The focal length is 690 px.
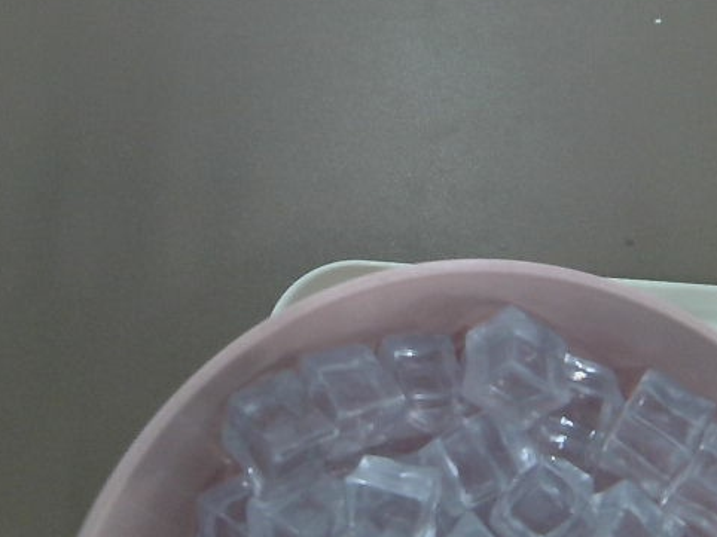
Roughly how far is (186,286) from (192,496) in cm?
10.4

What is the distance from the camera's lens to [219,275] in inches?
10.86

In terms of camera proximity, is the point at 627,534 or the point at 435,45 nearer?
the point at 627,534

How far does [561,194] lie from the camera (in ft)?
0.986

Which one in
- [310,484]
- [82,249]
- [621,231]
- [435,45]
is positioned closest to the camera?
[310,484]

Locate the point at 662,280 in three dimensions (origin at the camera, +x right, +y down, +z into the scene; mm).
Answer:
(127, 5, 290)

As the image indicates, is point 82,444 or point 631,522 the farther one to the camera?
point 82,444

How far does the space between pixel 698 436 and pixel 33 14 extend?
1.036 ft

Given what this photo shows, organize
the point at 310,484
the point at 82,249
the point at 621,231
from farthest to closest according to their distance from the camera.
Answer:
the point at 621,231
the point at 82,249
the point at 310,484

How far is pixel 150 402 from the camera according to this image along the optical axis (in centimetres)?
25.7

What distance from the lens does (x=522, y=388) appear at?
191 millimetres

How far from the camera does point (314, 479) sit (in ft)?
0.608

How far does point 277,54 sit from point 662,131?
0.593 feet

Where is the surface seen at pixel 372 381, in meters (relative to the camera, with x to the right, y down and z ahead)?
(0.004, 0.031, 0.192)

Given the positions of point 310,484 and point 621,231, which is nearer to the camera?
point 310,484

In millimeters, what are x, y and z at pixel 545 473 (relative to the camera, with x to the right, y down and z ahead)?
(52, 57, 195)

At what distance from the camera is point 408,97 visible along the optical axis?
31.1cm

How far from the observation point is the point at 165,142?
0.965 feet

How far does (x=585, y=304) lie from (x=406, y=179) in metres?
0.128

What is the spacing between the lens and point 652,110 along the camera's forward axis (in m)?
0.319

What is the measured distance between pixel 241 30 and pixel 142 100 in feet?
0.189

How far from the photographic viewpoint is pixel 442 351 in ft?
0.651

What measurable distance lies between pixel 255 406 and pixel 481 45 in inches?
8.61
